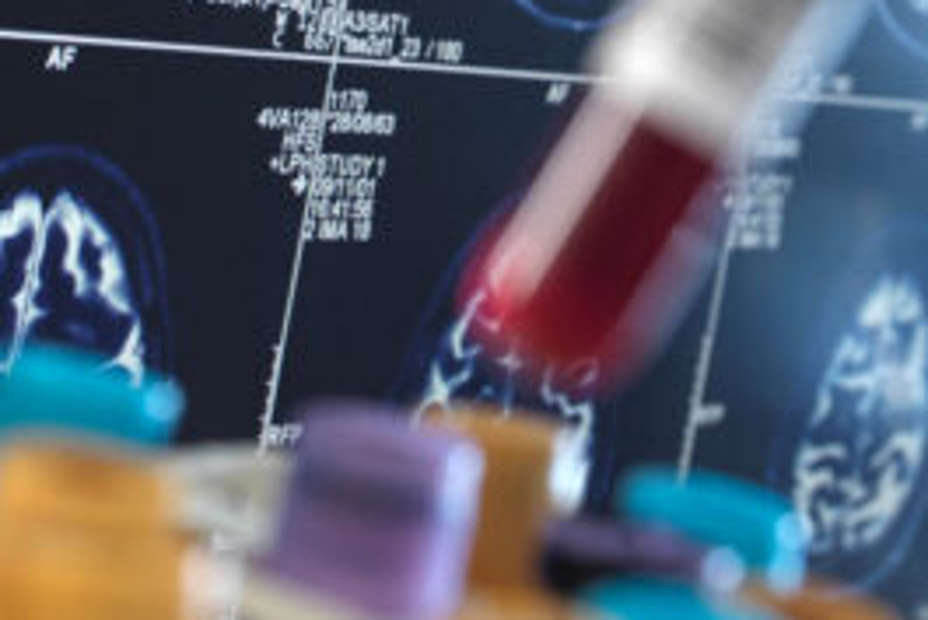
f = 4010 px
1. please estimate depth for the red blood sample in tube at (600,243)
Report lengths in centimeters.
26.6 centimeters.
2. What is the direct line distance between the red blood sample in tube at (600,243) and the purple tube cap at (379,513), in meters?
0.045 meters.
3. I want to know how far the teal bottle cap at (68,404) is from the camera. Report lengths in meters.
0.323 meters.
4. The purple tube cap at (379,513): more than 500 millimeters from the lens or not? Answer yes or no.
No.
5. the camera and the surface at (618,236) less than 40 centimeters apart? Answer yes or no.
Yes.
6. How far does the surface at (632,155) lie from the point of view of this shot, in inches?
10.5 inches.
